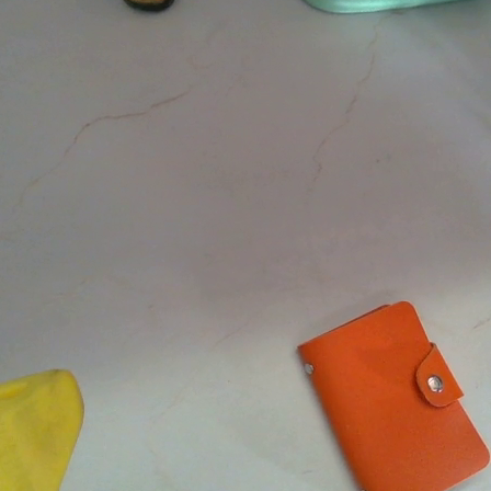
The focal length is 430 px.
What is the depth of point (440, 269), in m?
0.29
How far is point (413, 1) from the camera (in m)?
0.34
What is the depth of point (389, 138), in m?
0.32
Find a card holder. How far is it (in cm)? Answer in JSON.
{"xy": [395, 401], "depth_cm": 24.8}
